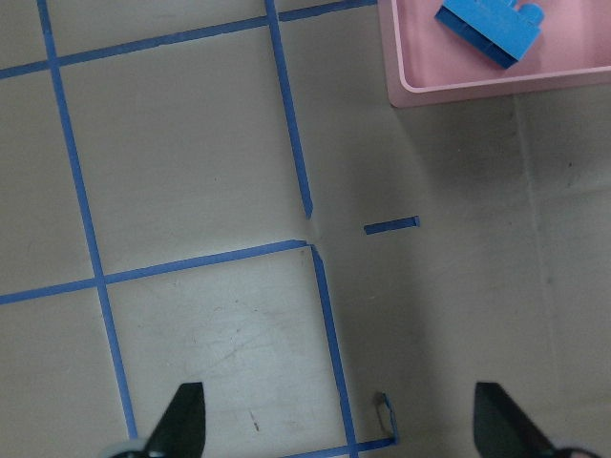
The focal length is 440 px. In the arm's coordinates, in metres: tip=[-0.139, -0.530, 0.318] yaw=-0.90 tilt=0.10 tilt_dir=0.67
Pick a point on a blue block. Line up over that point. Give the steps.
Blue block: pixel (501, 31)
Where the gripper would land: (322, 279)
Gap right in the picture ≈ 0.180 m
Gap up in the picture ≈ 0.245 m
Picture right, in the arm's axes = (cos(yaw), sin(yaw)) = (cos(-0.90), sin(-0.90)) = (0.622, -0.783)
Picture up, in the arm's axes = (-sin(yaw), cos(yaw)) = (0.783, 0.622)
Move = gap right × picture right + gap up × picture up = 0.180 × (0.622, -0.783) + 0.245 × (0.783, 0.622) = (0.304, 0.011) m
Goal = tip + move = (-0.139, -0.530) + (0.304, 0.011) = (0.165, -0.519) m
Length of the move = √(0.304² + 0.011²) = 0.304 m
Lined up to begin with (within 0.02 m)? 0.304 ≥ 0.02, so no
